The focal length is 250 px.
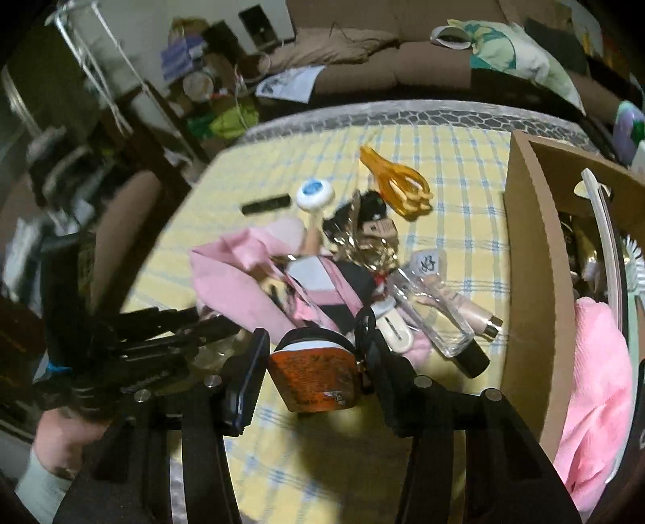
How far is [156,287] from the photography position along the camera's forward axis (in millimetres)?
325

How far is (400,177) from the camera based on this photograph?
248mm

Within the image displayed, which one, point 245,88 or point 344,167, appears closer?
point 344,167

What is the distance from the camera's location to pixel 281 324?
0.185 metres

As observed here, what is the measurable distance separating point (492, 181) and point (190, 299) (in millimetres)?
399

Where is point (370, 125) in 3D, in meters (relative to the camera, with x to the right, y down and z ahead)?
(0.092, -0.245, 0.371)

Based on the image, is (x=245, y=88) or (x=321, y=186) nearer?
(x=321, y=186)

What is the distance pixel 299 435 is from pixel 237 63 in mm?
1293

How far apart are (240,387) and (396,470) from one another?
0.141 metres

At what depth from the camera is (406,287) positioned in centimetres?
19.6

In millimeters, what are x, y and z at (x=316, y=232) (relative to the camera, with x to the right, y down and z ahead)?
(0, -36, 254)

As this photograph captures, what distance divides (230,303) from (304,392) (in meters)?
0.094

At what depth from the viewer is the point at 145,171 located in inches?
28.52

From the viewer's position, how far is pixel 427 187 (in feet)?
0.727

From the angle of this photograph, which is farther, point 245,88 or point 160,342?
point 245,88

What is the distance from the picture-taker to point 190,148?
42.73 inches

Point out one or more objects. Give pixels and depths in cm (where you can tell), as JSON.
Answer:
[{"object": "orange pouch", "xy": [317, 379], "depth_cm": 11.6}, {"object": "cardboard box", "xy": [532, 282]}]

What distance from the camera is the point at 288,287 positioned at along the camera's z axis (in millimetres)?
235
